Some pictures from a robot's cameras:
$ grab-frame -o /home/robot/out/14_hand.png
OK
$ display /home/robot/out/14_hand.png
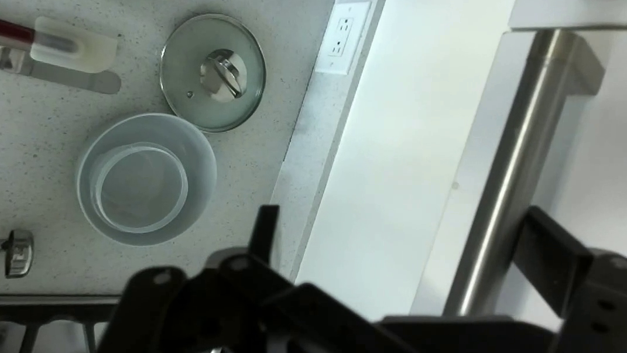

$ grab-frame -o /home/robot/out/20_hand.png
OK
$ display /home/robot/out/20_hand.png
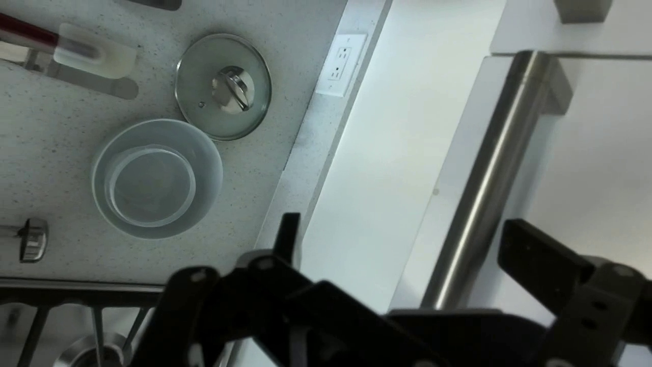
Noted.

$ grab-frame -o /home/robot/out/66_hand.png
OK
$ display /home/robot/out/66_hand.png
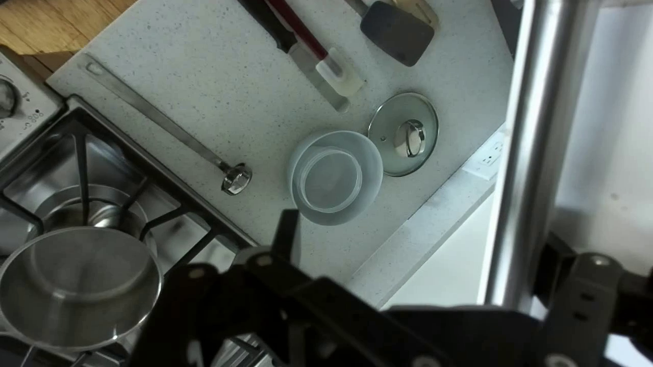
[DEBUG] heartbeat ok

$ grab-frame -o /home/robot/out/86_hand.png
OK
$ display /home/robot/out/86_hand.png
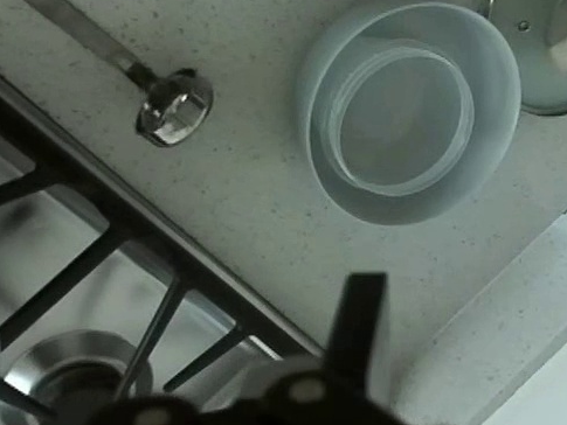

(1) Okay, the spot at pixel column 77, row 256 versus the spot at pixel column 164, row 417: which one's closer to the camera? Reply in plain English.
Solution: Closer: the spot at pixel column 164, row 417
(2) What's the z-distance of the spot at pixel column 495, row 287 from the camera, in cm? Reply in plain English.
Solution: That's 82.3 cm.
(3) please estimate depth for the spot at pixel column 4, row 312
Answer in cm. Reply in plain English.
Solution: About 69.1 cm.
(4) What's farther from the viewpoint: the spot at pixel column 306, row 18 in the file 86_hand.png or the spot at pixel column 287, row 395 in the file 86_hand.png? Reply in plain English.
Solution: The spot at pixel column 306, row 18 in the file 86_hand.png is the more distant one.
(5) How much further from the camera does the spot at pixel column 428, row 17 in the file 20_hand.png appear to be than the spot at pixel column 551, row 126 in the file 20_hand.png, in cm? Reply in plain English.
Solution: The gap is 49.1 cm.
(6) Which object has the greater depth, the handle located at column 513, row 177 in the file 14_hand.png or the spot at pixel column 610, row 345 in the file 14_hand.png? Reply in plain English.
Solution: That would be the handle located at column 513, row 177 in the file 14_hand.png.
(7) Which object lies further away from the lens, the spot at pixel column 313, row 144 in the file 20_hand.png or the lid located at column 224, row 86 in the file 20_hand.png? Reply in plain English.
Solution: The spot at pixel column 313, row 144 in the file 20_hand.png lies farther out.
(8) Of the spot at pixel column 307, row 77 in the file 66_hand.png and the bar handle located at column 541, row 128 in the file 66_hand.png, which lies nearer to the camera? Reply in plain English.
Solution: the bar handle located at column 541, row 128 in the file 66_hand.png
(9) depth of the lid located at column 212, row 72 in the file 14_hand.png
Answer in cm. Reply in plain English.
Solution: Approximately 63.1 cm.
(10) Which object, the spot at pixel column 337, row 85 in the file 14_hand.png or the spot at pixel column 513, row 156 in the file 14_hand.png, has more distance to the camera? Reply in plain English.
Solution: My answer is the spot at pixel column 337, row 85 in the file 14_hand.png.
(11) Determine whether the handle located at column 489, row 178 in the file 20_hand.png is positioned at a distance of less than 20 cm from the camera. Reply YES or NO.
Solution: YES
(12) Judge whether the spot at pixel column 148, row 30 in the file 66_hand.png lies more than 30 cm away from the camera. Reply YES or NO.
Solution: YES
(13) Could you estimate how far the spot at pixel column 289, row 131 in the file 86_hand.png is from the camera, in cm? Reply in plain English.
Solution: I'd say 67.0 cm.
